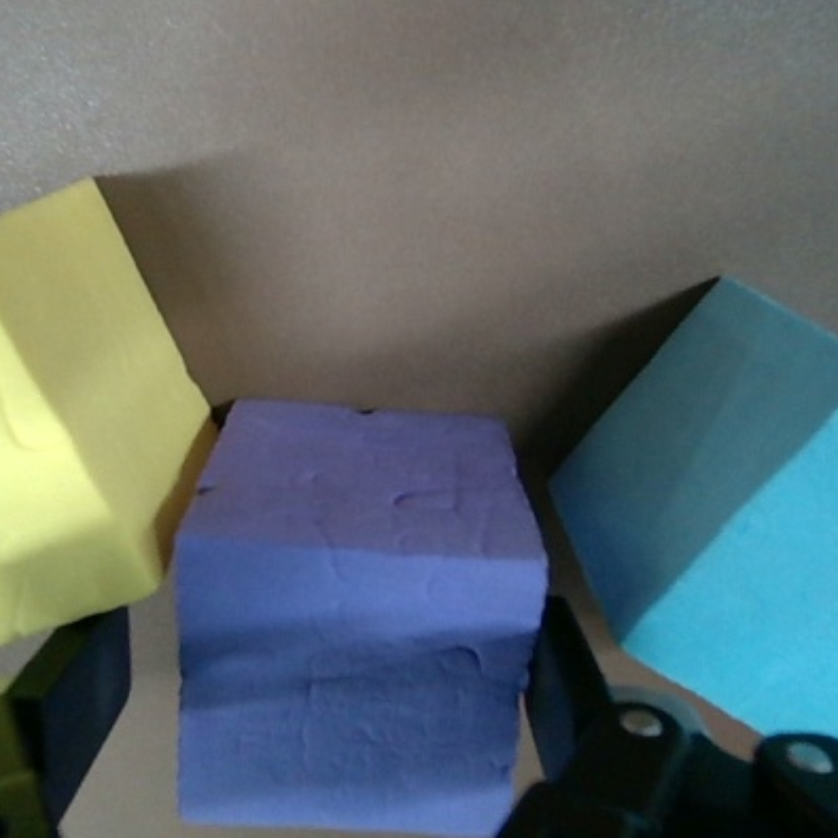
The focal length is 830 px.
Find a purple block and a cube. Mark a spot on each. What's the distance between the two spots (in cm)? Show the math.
Purple block: pixel (359, 561), depth ≈ 13.0 cm
Cube: pixel (802, 542), depth ≈ 12.9 cm
Offset across the image ≈ 7.0 cm
Depth offset = 13.0 - 12.9 = 0.1 cm
Total distance = √(offset across the image² + depth offset²) = √(7.0² + 0.1²) = 7.0 cm
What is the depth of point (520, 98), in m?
0.16
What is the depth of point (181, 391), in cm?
17.4
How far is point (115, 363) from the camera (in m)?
0.15
